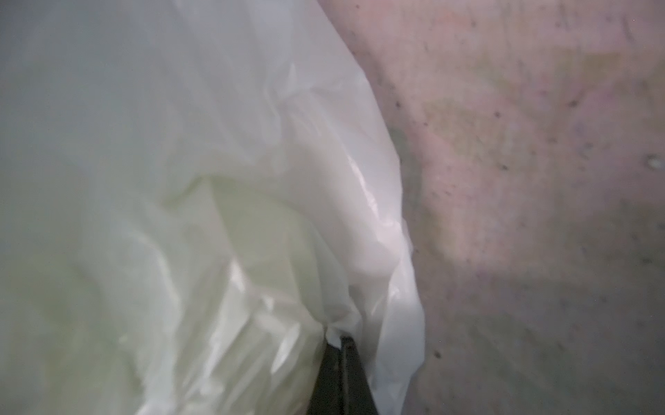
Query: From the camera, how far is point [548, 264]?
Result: 80mm.
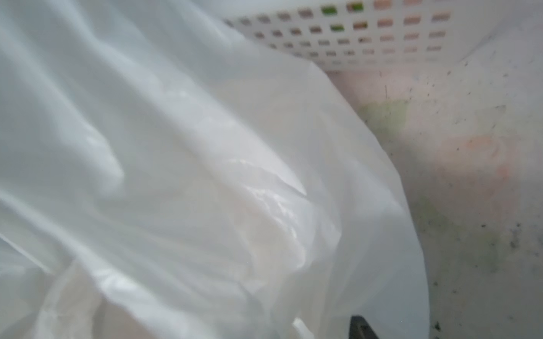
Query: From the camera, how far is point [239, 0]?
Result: 94mm.
